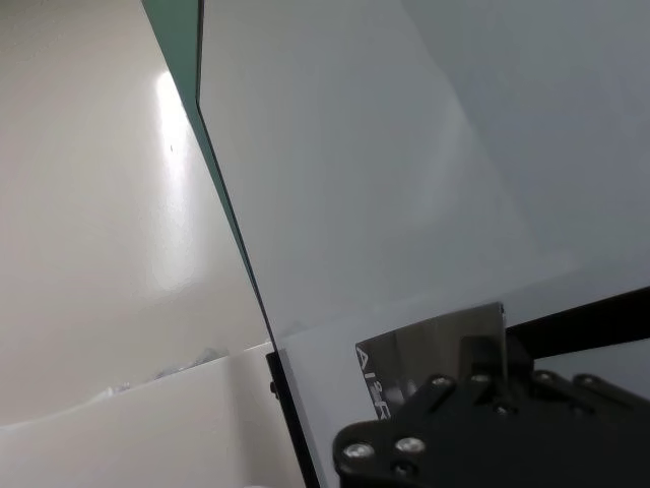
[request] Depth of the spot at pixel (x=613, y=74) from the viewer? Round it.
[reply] 19 cm.
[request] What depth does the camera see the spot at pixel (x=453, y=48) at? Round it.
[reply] 26 cm.
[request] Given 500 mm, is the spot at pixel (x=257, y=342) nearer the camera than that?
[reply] Nope.
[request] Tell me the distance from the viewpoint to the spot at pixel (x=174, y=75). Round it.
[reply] 148 cm.
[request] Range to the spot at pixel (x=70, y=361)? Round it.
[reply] 116 cm.
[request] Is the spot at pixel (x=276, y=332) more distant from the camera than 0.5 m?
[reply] Yep.
